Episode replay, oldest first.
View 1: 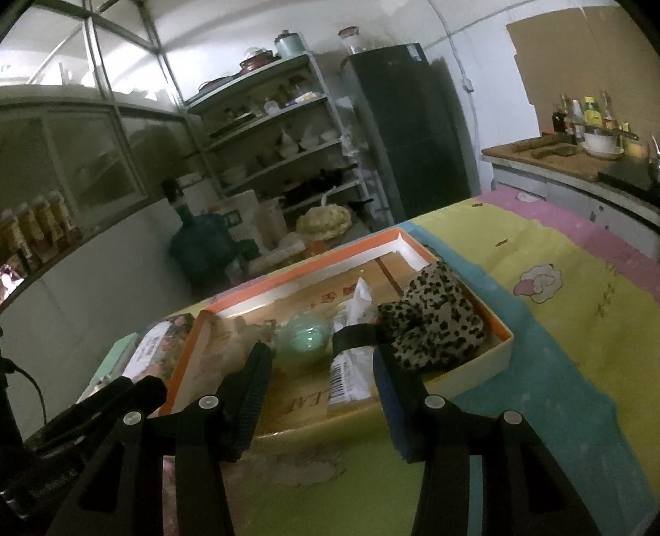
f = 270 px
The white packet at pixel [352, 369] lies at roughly 17.1 cm from the camera.
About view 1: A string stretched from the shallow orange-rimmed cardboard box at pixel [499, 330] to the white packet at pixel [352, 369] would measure 10.4 cm.
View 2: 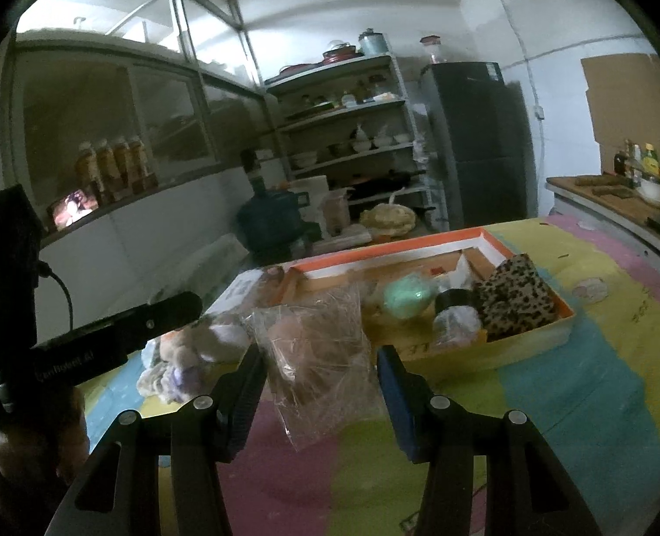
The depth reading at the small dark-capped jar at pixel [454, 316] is 20.0 cm.
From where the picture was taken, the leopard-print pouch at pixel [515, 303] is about 19.3 cm away.
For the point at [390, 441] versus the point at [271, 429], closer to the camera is the point at [390, 441].
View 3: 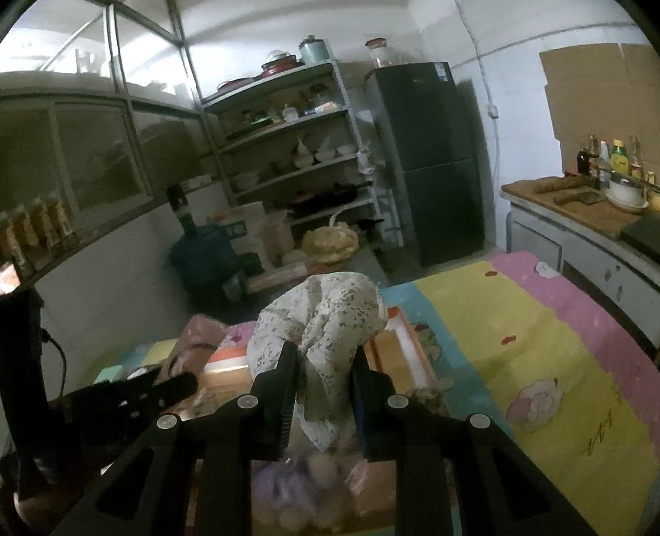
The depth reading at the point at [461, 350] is 24.8 cm.
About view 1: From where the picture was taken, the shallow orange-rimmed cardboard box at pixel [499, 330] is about 15.0 cm away.
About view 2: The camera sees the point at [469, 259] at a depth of 33.6 cm.
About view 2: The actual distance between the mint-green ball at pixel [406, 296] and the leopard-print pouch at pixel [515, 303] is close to 10.3 cm.
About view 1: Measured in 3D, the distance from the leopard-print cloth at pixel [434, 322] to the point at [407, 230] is 24.7 cm.
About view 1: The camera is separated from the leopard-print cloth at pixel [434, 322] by 17.6 cm.
